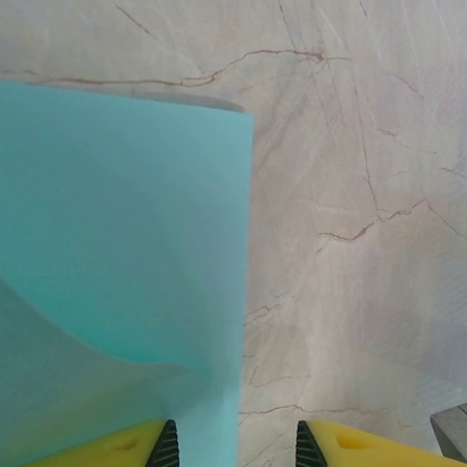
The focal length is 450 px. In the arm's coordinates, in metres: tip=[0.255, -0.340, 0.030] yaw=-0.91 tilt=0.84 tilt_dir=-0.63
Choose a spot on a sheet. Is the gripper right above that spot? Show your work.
Sheet: pixel (68, 250)
Where the gripper would land: (198, 422)
Offset right in the picture ≈ -0.027 m
Offset up in the picture ≈ 0.043 m
Picture right, in the arm's axes = (cos(yaw), sin(yaw)) = (cos(-0.91), sin(-0.91)) = (0.614, -0.790)
Picture up, in the arm's axes = (-sin(yaw), cos(yaw)) = (0.790, 0.614)
Move = offset right × picture right + offset up × picture up = -0.027 × (0.614, -0.790) + 0.043 × (0.790, 0.614) = (0.017, 0.048) m
New position = tip + move = (0.255, -0.340) + (0.017, 0.048) = (0.272, -0.292) m
Length of the move = √(0.017² + 0.048²) = 0.051 m
Lined up (within 0.02 m)? 0.051 ≥ 0.02, so no
